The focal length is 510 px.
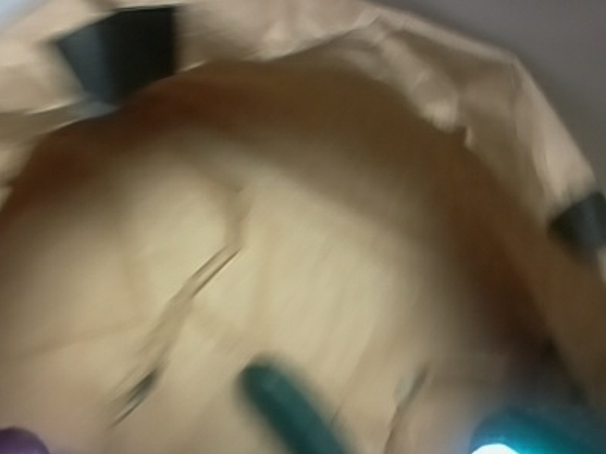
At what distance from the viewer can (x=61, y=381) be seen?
7.58 inches

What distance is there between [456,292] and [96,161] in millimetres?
172

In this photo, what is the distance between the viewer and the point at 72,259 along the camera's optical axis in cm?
20.9

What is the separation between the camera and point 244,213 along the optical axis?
0.768ft

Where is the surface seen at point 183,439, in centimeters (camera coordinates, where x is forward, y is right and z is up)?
(19.6, -4.8, -8.6)

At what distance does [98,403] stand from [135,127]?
0.12 m

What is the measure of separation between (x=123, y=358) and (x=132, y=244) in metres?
0.05

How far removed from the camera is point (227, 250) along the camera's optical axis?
22.8cm

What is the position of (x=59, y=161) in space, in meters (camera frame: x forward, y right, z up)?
(0.219, -0.107, 0.030)

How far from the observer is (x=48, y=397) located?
0.619ft

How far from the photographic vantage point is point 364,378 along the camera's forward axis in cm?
22.1

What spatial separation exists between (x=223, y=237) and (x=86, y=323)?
71 millimetres

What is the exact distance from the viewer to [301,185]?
0.786 ft

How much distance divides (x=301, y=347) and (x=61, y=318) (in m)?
0.10

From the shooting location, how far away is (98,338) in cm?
20.2

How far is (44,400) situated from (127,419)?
0.04 meters

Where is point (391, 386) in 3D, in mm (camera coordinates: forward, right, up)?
(222, 39, -69)

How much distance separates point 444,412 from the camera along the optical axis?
22.1 cm
